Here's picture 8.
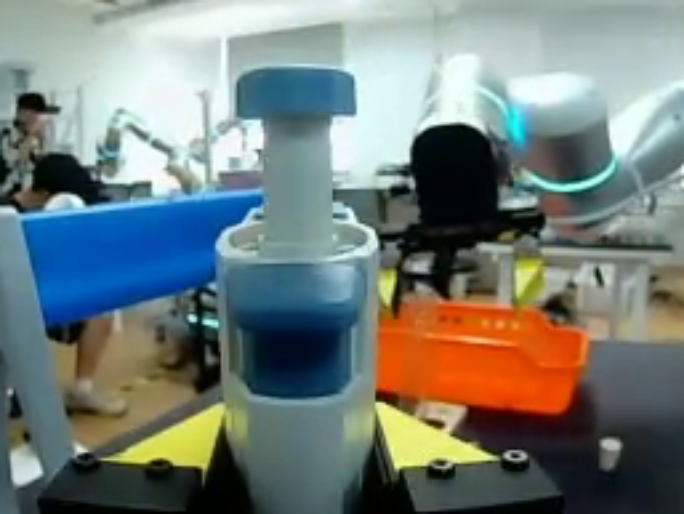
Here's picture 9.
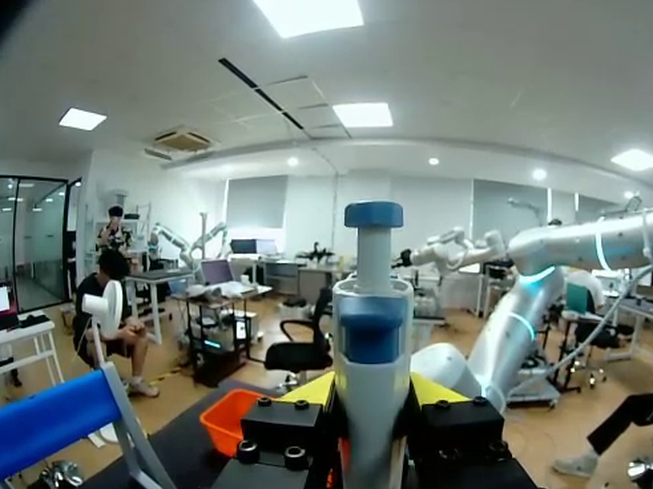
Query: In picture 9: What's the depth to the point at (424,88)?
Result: 2.19m
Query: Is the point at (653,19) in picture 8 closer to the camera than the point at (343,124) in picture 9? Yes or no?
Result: no
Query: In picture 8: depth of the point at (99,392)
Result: 2.17m
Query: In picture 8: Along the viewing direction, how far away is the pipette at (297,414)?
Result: 0.08m
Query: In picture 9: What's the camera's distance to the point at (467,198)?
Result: 4.68m
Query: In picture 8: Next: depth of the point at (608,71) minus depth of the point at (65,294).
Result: 4.41m
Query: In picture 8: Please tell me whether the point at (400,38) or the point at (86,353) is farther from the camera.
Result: the point at (400,38)
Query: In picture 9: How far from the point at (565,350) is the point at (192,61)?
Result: 3.94m
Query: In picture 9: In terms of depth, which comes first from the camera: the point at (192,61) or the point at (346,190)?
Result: the point at (192,61)
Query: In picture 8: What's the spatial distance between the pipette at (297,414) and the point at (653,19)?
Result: 5.75m
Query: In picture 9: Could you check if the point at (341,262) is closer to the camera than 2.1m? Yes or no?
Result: no
